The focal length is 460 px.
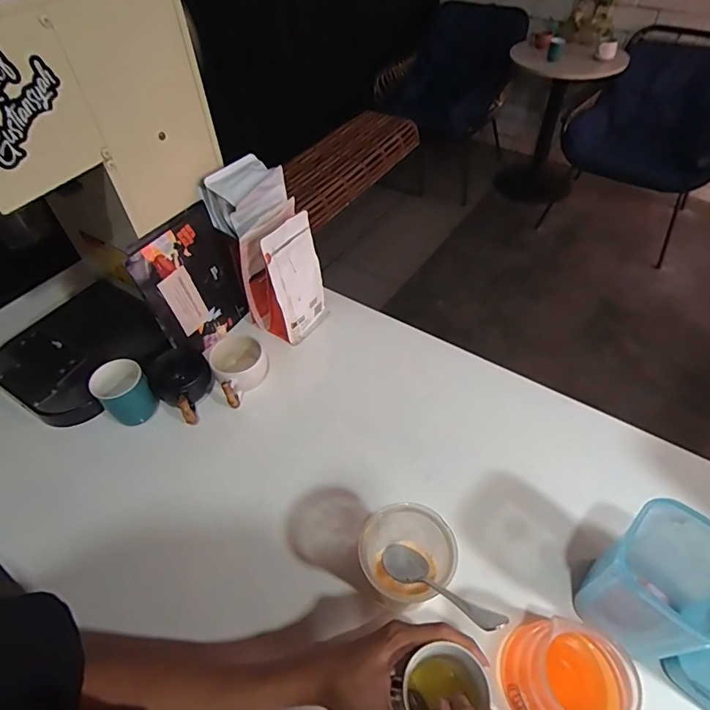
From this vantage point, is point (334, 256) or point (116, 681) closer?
point (116, 681)

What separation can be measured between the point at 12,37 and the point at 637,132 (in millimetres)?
2182

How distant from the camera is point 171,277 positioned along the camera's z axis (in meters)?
0.625

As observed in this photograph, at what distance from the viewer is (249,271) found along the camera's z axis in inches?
26.18

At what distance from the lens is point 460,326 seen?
1911 millimetres

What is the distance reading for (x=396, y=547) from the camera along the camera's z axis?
0.501m

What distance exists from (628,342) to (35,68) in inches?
77.70

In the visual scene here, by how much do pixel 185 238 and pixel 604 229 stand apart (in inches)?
75.09

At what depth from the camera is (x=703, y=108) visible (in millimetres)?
1730

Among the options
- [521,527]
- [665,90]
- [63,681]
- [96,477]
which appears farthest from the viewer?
[665,90]

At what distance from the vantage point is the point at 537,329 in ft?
6.220

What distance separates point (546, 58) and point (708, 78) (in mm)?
581

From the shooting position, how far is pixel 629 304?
6.198 ft

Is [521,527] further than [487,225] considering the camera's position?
No

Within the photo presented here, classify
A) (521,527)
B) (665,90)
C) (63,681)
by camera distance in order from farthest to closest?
1. (665,90)
2. (521,527)
3. (63,681)

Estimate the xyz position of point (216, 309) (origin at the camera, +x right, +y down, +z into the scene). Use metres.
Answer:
(-0.211, -0.069, 0.707)

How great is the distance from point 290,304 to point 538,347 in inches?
56.64

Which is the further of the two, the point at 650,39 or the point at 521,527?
the point at 650,39

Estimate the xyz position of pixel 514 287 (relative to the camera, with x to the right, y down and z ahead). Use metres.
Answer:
(0.682, -0.289, 1.978)

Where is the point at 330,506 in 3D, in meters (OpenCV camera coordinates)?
(-0.030, 0.185, 0.567)

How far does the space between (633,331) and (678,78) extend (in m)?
0.979

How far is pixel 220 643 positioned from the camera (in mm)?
468

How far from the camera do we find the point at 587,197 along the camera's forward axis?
2.020 metres
